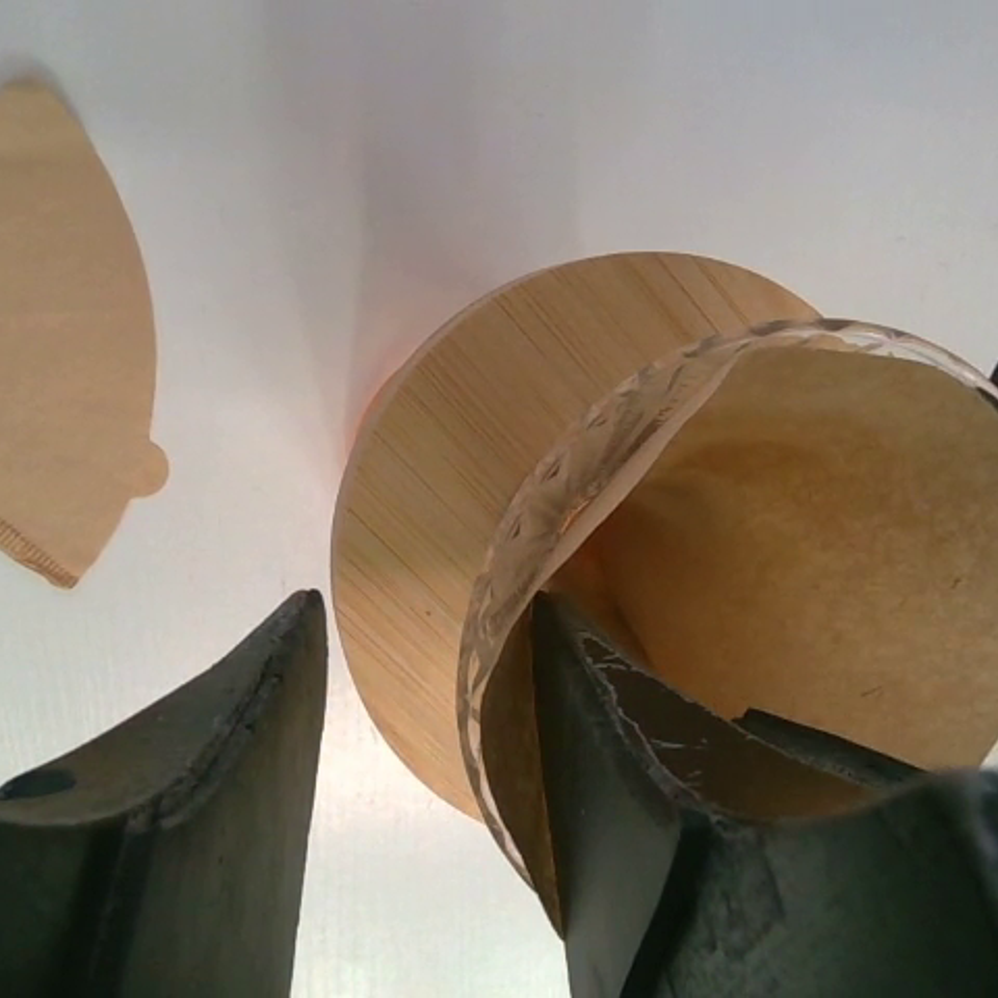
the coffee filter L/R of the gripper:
right
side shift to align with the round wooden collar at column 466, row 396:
right by 0.7 centimeters
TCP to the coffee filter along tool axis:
1.1 centimeters
